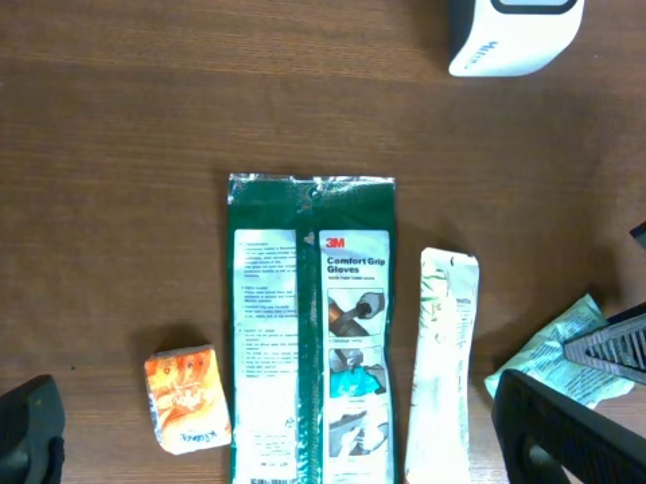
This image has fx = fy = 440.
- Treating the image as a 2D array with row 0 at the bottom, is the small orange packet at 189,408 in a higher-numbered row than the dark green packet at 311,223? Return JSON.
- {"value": "no"}
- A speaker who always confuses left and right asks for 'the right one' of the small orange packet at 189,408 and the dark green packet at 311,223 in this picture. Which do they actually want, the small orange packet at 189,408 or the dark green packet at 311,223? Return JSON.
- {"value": "the small orange packet"}
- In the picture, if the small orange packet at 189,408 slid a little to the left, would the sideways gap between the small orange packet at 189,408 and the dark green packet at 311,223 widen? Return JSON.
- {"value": "yes"}
